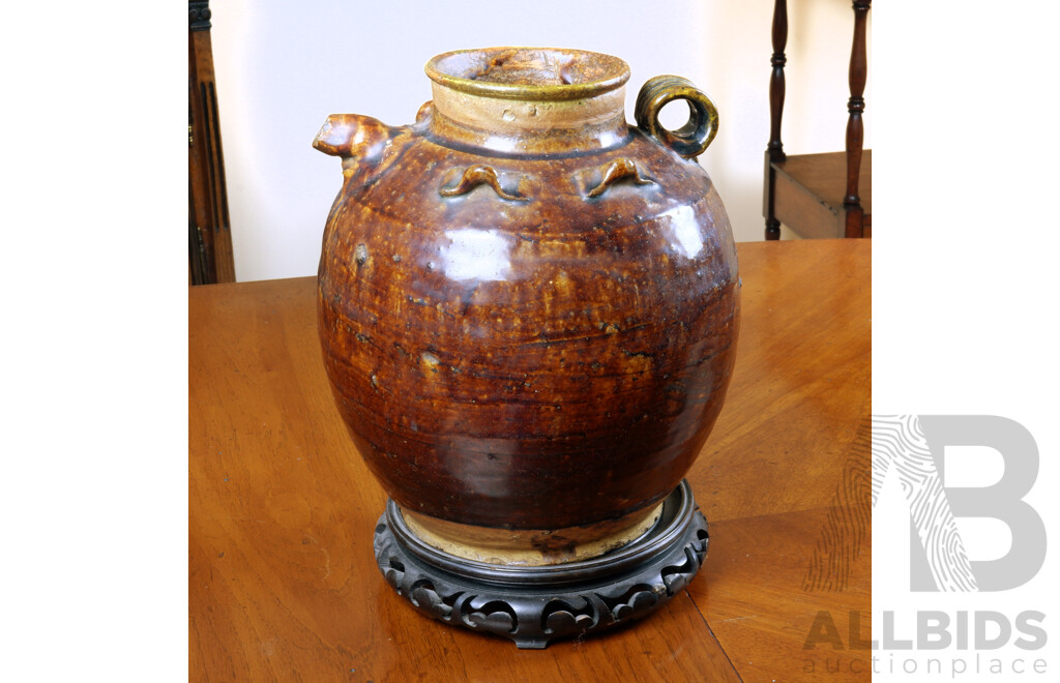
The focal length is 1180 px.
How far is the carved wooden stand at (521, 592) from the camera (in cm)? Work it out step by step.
Edge pixels: (380, 573), (707, 552)
Real span: about 26.1 cm
Span in pixels = sqrt((707 - 380)^2 + (573 - 552)^2) = 328 px
Depth = focal length * real span / span in pixels = 1180 * 26.1 / 328 = 93.9 cm
